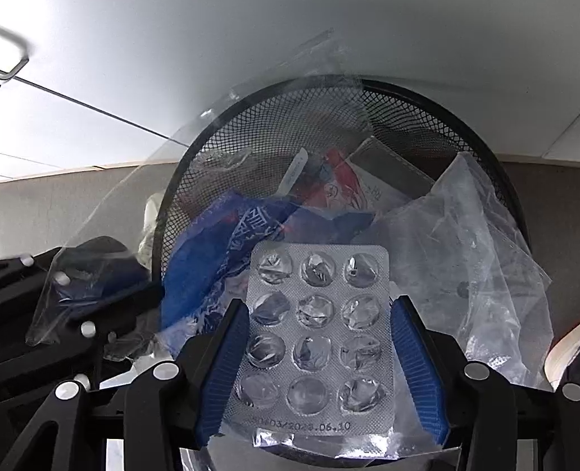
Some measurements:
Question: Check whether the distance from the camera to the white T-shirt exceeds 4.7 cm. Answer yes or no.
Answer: I can't see the white T-shirt here.

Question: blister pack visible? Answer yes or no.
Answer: yes

